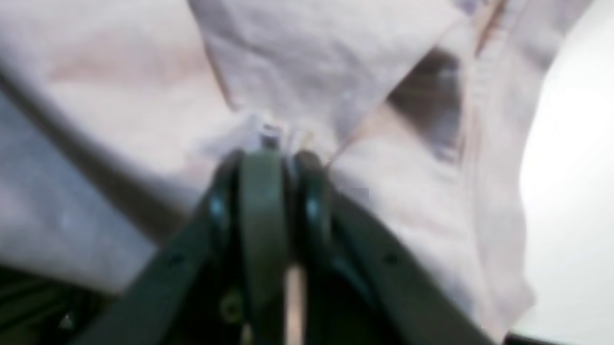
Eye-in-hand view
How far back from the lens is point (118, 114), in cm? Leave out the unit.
13.1

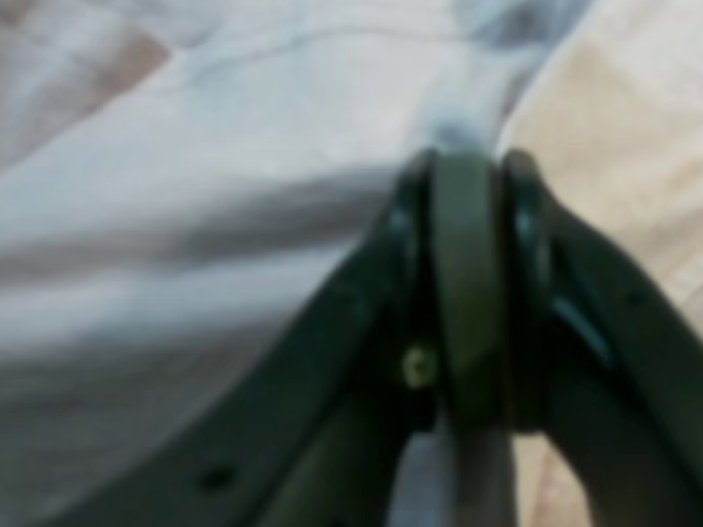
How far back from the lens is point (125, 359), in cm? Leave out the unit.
15.2

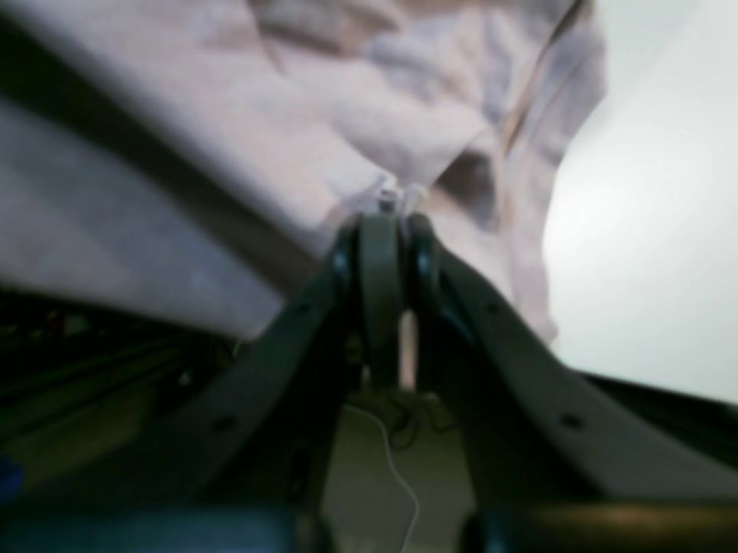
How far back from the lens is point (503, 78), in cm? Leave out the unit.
17.1

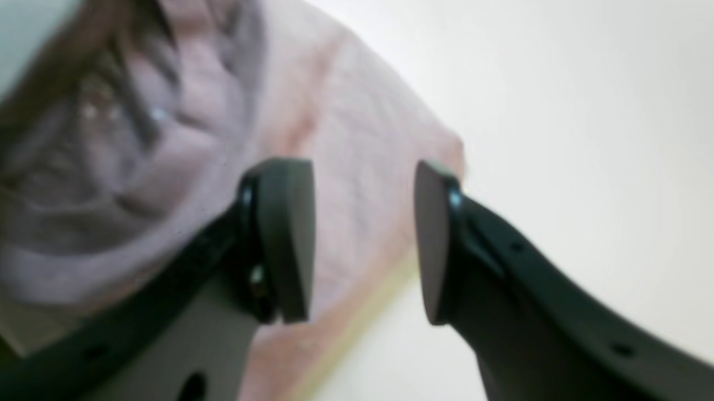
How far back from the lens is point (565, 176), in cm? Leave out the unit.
25.9

